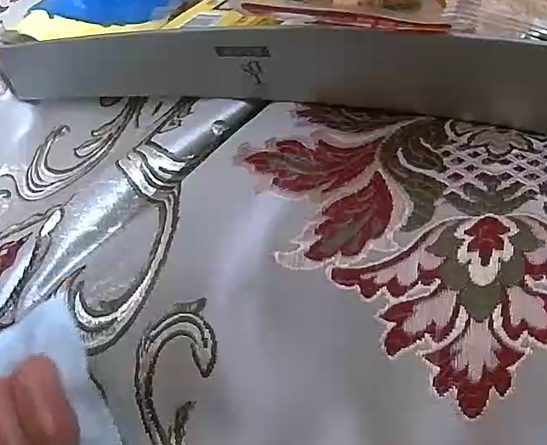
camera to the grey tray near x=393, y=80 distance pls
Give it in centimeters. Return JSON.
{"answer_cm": 20.9}
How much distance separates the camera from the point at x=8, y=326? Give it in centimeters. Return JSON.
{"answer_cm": 20.9}
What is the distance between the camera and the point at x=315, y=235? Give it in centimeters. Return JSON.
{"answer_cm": 19.7}
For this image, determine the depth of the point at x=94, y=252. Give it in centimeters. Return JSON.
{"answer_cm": 22.0}
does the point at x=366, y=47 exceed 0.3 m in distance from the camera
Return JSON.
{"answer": false}
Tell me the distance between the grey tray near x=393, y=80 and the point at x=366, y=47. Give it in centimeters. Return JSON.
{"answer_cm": 1.5}
